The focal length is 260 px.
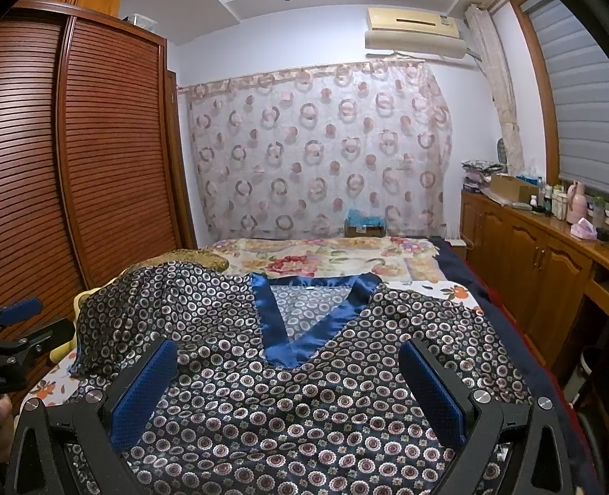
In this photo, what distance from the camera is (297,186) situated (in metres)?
2.254

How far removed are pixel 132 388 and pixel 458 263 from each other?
4.763ft

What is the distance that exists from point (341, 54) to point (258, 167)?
130.9 cm

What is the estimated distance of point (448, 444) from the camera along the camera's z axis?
62mm

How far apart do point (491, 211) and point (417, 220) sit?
67.7 cm

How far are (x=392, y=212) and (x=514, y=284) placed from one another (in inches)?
46.44

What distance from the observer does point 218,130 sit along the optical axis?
2.221 m

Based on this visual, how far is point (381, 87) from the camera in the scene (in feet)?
6.295

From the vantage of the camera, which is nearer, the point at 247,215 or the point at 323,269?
the point at 323,269

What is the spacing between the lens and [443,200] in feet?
6.828

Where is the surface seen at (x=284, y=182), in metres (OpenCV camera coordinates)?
(-0.165, -0.561, 2.258)

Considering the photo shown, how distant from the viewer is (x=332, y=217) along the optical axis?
2272mm

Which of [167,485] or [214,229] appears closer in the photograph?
[167,485]

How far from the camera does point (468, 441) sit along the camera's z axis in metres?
0.048

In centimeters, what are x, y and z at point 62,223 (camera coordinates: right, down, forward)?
(-92.0, -11.6, 72.1)

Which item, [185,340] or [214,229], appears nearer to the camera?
[185,340]

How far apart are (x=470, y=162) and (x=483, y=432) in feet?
8.177

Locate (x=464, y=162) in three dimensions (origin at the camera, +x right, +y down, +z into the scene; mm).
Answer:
(1399, -755, 1968)

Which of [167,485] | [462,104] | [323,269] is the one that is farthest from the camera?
[462,104]

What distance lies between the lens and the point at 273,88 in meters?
2.064

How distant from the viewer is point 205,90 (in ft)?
7.007

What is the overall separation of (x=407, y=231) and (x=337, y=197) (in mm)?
662

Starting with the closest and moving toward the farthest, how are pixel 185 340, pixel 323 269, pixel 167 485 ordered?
pixel 167 485 < pixel 185 340 < pixel 323 269
